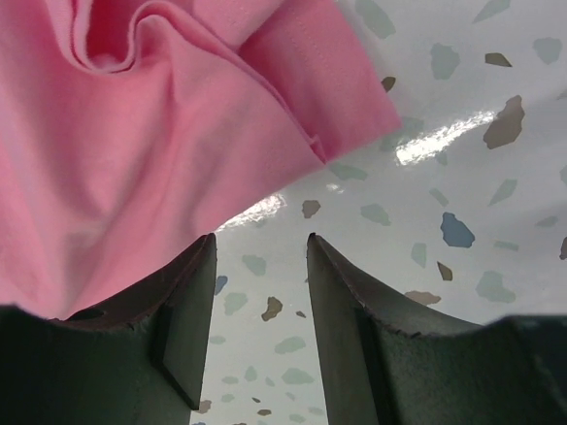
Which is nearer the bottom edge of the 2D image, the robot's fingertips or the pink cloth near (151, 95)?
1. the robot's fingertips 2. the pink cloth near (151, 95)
1
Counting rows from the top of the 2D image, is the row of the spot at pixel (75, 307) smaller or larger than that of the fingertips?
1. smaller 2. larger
2
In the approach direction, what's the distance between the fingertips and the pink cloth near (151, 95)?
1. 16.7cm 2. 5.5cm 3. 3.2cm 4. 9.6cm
2
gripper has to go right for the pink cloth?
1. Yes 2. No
2
